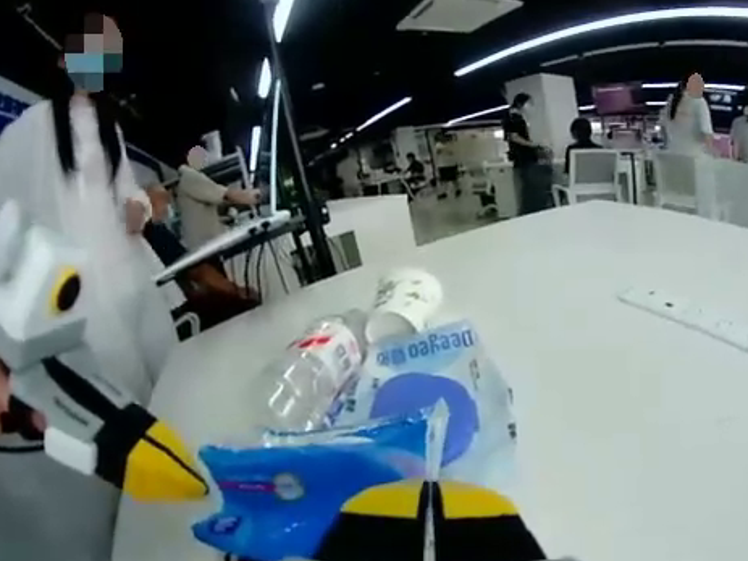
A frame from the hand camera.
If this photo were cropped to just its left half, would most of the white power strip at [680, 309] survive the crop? No.
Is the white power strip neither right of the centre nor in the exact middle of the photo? No.
